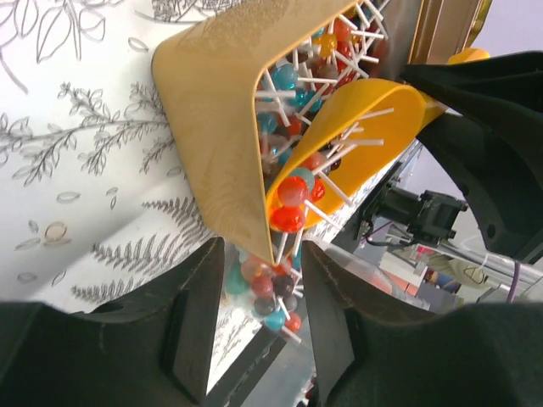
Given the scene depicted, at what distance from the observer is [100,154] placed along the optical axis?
0.128 meters

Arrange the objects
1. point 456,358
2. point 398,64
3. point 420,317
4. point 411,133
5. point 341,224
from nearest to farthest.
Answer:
point 456,358 < point 420,317 < point 411,133 < point 398,64 < point 341,224

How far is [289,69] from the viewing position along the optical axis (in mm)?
180

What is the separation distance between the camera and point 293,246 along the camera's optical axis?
0.658ft

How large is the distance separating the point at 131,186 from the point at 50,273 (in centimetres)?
4.6

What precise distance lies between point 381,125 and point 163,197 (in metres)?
0.135

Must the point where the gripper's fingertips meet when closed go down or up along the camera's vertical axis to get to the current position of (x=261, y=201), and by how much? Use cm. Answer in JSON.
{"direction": "up", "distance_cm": 2.0}

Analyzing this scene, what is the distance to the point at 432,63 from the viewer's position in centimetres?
41.1

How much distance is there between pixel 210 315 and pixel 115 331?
77mm

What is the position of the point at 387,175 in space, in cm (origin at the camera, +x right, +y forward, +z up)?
(22.9, 61.9, 5.9)

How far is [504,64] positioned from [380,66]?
93mm

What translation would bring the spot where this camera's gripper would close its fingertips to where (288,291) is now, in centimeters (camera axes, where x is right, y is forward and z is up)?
(1.7, 6.7, -3.7)

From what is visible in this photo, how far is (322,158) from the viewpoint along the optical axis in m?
0.177

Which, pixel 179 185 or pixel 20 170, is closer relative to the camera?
pixel 20 170

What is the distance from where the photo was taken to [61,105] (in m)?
0.109

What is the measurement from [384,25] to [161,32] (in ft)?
0.623

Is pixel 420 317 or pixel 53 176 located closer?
pixel 420 317

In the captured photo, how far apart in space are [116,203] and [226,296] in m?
0.130

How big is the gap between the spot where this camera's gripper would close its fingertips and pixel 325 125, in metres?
0.066

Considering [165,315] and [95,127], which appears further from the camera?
[95,127]

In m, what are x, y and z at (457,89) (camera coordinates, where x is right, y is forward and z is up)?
(0.110, 0.188, 0.067)

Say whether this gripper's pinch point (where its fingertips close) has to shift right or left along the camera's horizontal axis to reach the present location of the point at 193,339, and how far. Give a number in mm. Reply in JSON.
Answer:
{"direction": "left", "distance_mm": 19}

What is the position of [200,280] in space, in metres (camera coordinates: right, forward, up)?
(-0.020, 0.101, -0.022)

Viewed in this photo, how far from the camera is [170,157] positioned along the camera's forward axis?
0.516 feet

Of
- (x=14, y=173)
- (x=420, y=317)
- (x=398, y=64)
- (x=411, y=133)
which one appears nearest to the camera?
(x=420, y=317)

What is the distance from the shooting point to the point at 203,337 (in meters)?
0.106

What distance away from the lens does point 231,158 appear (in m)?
0.137
